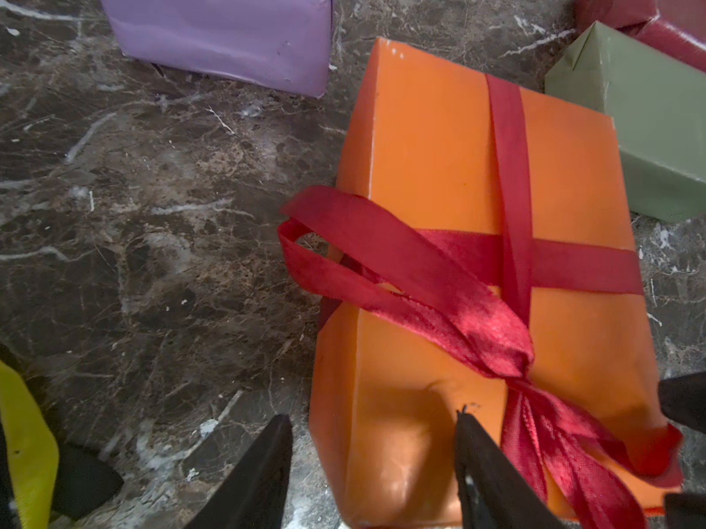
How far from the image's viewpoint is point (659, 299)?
0.282 meters

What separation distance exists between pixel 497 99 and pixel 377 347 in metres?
0.120

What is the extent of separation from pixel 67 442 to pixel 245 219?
144 mm

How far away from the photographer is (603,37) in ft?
0.827

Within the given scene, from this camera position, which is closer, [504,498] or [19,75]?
[504,498]

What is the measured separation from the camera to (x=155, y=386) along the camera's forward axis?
0.577 ft

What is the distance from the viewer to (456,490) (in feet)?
0.299

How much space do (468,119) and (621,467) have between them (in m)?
0.138

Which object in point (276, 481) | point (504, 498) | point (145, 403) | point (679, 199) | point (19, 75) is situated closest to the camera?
point (504, 498)

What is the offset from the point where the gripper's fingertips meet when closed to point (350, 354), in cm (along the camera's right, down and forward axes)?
(-0.7, -2.3, 0.2)

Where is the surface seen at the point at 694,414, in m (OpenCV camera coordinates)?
(0.127, 0.052, 0.102)

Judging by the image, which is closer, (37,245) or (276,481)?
(276,481)

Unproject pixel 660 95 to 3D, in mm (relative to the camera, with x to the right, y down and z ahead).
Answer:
(281, -144, 252)

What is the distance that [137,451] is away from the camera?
0.167 m

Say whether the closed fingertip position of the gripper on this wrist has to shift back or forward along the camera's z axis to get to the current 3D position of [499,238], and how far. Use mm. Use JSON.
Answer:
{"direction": "forward", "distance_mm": 20}

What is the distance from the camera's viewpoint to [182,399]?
0.177 m

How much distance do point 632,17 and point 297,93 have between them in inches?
13.15

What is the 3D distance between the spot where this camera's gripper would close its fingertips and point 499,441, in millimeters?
44

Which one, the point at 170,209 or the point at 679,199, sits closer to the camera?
the point at 170,209

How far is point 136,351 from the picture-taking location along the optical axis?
178 mm

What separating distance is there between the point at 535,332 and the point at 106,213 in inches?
9.49

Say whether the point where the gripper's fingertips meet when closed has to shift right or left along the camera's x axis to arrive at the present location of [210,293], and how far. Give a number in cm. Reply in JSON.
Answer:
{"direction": "left", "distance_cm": 9.5}

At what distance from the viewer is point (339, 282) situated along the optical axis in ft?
0.331

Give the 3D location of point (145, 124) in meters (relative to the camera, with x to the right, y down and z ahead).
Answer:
(-0.139, -0.088, 0.208)

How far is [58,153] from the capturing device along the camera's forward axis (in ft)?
0.632

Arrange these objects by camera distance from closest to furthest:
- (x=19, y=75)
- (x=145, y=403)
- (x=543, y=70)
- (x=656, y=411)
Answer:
(x=656, y=411) < (x=145, y=403) < (x=19, y=75) < (x=543, y=70)

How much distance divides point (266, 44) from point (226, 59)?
0.108 ft
